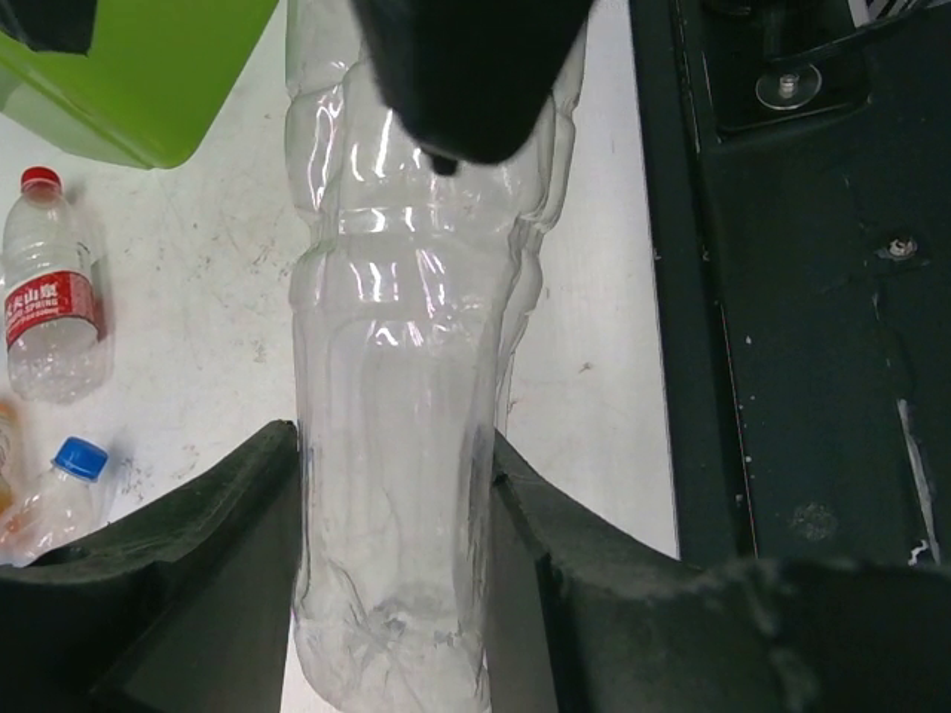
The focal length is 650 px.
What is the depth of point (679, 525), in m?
0.29
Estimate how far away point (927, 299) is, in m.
0.28
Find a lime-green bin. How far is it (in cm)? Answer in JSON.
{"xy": [119, 85], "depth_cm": 47.5}
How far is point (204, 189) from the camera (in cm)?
52.2
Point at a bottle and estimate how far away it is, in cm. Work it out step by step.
Pixel: (49, 305)
Edge pixels: (9, 288), (91, 281)
Apparent size = sqrt((91 - 9)^2 + (288 - 281)^2) = 82 px
Actual size ≈ 6.0 cm
Depth = focal length * actual size / apparent size = 650 * 6.0 / 82 = 47.6 cm
